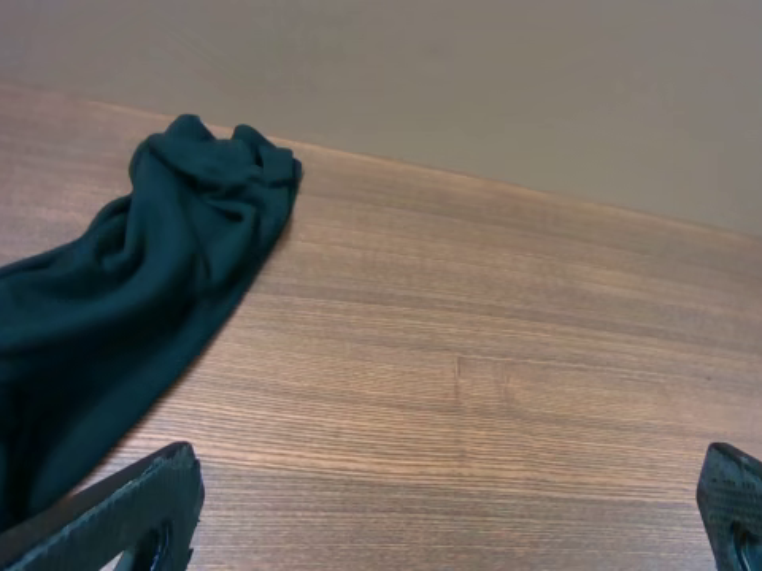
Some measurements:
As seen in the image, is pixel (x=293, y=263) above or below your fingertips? In the image, pixel (x=293, y=263) is above the fingertips.
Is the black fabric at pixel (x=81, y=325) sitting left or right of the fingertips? Should be left.
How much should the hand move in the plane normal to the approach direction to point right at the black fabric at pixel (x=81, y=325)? It's 19.1 centimetres left and 6.1 centimetres down in the gripper's frame.
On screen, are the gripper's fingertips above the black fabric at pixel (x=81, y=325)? No.
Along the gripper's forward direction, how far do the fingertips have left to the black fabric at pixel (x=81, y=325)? Around 15.4 centimetres to go.
